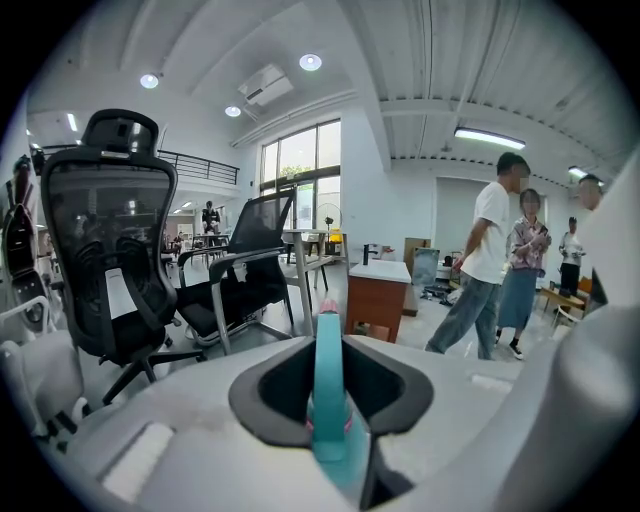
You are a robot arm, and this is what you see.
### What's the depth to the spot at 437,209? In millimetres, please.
2779

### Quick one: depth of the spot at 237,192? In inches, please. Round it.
195

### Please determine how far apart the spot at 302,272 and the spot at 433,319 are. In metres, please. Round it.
1.75

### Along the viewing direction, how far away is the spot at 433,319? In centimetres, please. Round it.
154

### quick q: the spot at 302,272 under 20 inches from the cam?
no

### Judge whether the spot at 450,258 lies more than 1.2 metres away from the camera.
yes

